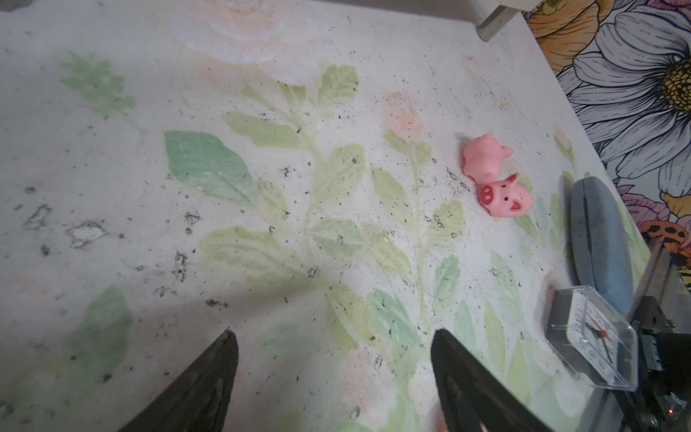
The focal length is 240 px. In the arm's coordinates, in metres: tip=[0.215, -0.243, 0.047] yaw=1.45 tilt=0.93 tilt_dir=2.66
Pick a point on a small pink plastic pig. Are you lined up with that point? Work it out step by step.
Small pink plastic pig: at (483, 153)
Spot straight below the gripper: (303, 339)
Gap right in the picture ~ 0.155 m
Gap up in the picture ~ 0.136 m
Picture right, in the arm's axes = (cos(yaw), sin(yaw)) = (cos(1.45), sin(1.45)) = (0.121, 0.993)
Picture up, in the arm's axes = (-sin(yaw), cos(yaw)) = (-0.993, 0.121)
Move = gap right * picture right + gap up * picture up = 0.155 * (0.121, 0.993) + 0.136 * (-0.993, 0.121) = (-0.116, 0.170) m
Goal = tip + move = (0.215, -0.243) + (-0.116, 0.170) = (0.099, -0.073) m
Length of the move = sqrt((-0.116)**2 + 0.170**2) = 0.206 m
Lined up (within 0.02 m)? 0.206 >= 0.02, so no
